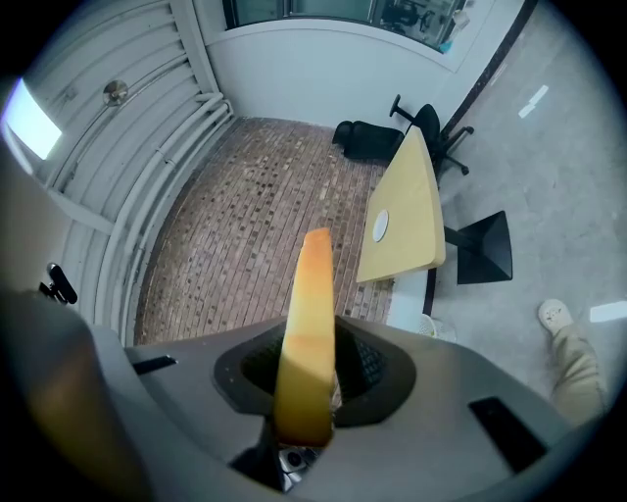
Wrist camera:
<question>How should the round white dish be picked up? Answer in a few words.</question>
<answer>Grip its rim, keep it level</answer>
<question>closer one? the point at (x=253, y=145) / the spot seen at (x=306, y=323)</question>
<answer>the spot seen at (x=306, y=323)</answer>
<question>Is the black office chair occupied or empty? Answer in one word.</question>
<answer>Empty</answer>
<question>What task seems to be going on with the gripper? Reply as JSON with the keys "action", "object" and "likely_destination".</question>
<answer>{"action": "holding and moving", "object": "yellow-orange item", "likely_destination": "white dish on the table"}</answer>
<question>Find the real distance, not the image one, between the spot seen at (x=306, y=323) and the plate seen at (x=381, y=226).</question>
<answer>671 millimetres</answer>
